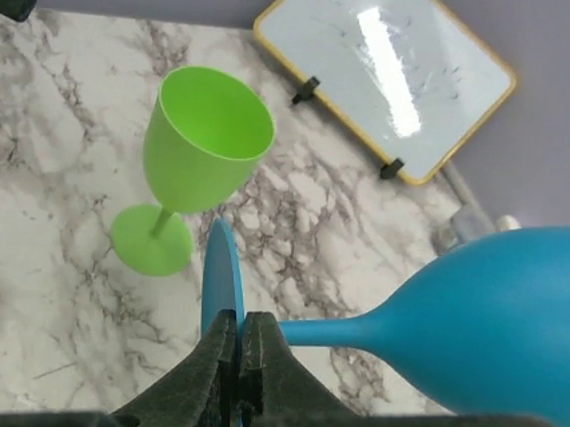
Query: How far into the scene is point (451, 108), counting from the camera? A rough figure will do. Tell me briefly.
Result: Somewhere near 693 millimeters.
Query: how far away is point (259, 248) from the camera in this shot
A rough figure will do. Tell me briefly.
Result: Close to 525 millimeters.
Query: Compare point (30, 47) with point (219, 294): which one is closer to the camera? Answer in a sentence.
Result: Point (219, 294) is closest.
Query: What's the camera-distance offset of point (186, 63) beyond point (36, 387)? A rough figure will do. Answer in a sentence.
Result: I'd say 277 millimeters.
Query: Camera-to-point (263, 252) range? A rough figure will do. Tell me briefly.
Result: Approximately 524 millimeters.
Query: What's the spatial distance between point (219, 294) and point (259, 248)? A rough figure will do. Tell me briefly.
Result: Estimated: 356 millimeters.
